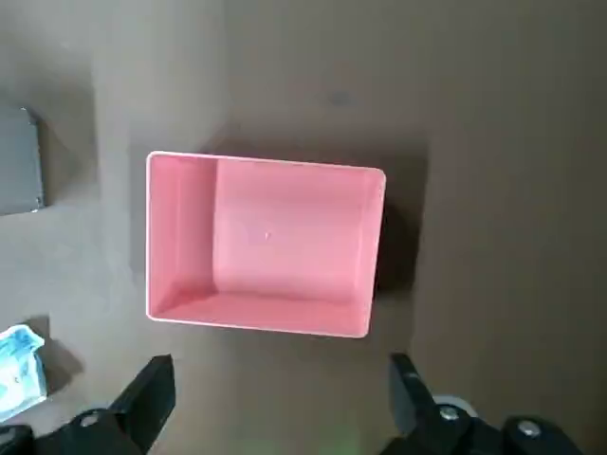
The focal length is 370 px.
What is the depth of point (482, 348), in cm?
63.3
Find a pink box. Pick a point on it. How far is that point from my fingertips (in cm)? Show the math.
Where the fingertips would meet: at (284, 357), depth ≈ 15.6 cm
Pink box: at (265, 242), depth ≈ 60.4 cm
Forward = object depth − fingertip depth = 60.4 − 15.6 = 44.8 cm
Right of the fingertips ≈ -5.6 cm
Down from the fingertips ≈ -3.3 cm
Total distance = √(forward² + right² + down²) = √(44.8² + (-5.6)² + (-3.3)²) = 45.3 cm
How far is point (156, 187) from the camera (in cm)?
51.2
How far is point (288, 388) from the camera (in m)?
0.655
